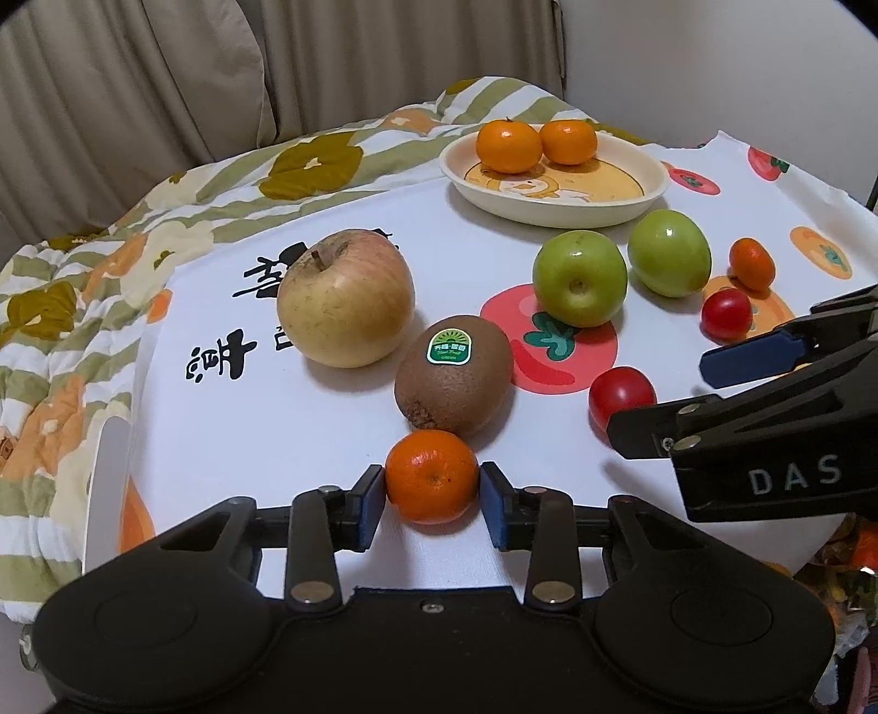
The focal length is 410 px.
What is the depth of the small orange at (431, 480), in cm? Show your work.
Actual size ≈ 3.5 cm
Edge pixels: (431, 429), (431, 525)
Size in the image = 525 − 429 = 96 px
Distance = focal length × actual size / size in the image = 410 × 3.5 / 96 = 14.9 cm
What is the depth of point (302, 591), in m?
0.061
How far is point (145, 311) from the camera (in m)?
0.642
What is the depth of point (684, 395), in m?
0.181
